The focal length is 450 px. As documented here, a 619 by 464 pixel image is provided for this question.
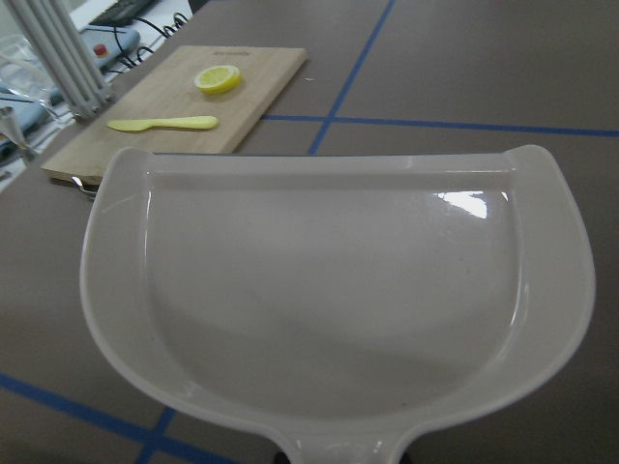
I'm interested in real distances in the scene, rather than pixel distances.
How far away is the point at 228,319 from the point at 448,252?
0.382 ft

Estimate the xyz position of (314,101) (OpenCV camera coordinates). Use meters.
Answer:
(0.006, -0.177, 0.598)

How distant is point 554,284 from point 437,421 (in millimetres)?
97

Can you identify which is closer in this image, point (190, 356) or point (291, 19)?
point (190, 356)

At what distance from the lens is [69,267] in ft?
1.55

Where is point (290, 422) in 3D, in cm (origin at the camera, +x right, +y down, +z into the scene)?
(-0.7, 7.3, 17.4)

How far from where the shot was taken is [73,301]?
438 mm

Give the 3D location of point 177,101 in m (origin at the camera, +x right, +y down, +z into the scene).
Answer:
(-0.187, -0.187, 0.634)

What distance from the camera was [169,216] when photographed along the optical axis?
24.9cm

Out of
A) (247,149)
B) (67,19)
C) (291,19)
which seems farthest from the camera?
(291,19)

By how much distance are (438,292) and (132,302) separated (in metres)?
0.15

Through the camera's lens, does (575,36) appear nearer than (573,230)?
No

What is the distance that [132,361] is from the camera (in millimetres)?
177

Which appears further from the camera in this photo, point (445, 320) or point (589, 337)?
point (589, 337)

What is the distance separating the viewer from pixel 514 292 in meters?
0.22

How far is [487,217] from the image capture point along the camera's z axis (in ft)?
0.78

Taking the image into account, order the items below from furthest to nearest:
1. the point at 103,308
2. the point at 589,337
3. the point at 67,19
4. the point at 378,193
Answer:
the point at 67,19, the point at 589,337, the point at 378,193, the point at 103,308

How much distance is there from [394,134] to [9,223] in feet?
1.55

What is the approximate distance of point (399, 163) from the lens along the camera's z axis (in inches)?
9.51

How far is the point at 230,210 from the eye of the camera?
0.25 meters

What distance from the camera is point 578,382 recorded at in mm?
300

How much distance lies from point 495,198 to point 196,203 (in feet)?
0.54
